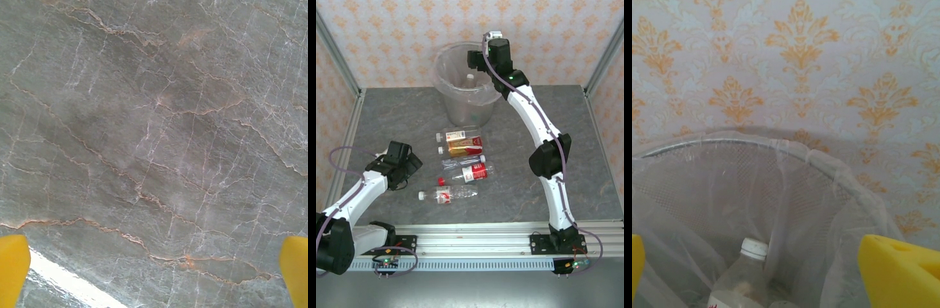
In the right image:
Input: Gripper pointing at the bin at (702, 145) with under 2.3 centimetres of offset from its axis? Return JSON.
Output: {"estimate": false}
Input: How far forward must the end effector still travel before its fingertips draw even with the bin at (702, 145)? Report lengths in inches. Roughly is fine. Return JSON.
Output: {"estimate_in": 6}
